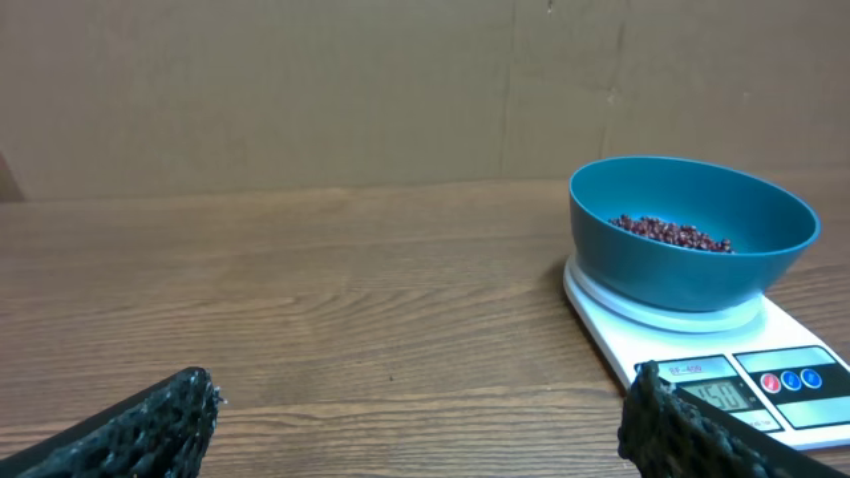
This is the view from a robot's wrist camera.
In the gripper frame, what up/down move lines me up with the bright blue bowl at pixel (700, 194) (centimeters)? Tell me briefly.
Move the gripper 6.1 cm down.
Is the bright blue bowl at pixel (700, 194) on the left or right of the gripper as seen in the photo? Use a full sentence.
Aligning the TCP with the bright blue bowl at pixel (700, 194) requires a shift to the right.
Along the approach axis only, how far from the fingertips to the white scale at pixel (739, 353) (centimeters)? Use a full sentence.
The forward offset of the white scale at pixel (739, 353) from the gripper's fingertips along the approach axis is 15.8 cm.
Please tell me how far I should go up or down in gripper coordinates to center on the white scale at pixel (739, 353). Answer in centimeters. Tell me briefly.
Shift 12.6 cm down.
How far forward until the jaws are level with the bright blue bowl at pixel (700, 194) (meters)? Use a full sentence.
The gripper's remaining advance to be level with the bright blue bowl at pixel (700, 194) is 0.295 m.
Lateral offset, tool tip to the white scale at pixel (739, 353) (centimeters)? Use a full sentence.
Relative to the jaws, the side-to-side position of the white scale at pixel (739, 353) is 21.4 cm right.
